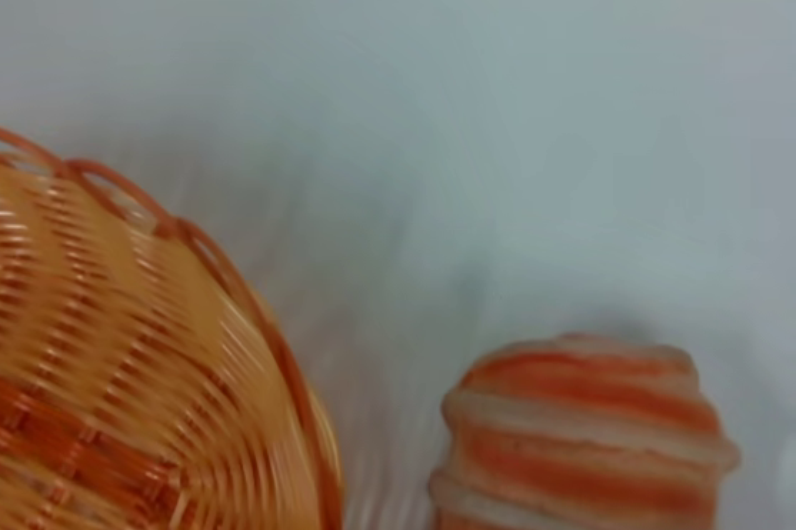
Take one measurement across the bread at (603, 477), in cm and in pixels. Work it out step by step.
Physical size ≈ 6.0 cm
Endpoints: (432, 477), (722, 477)
Apparent size = 722 − 432 = 290 px
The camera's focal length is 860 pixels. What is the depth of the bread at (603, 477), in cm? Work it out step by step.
Distance from the camera = focal length × physical size ÷ apparent size = 860 × 6.0 ÷ 290 = 17.8 cm
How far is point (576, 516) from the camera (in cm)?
17.3
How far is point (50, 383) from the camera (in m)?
0.229
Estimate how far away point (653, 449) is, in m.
0.175
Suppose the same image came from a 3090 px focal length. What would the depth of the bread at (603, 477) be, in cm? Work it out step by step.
Distance from the camera = focal length × physical size ÷ apparent size = 3090 × 6.0 ÷ 290 = 63.9 cm
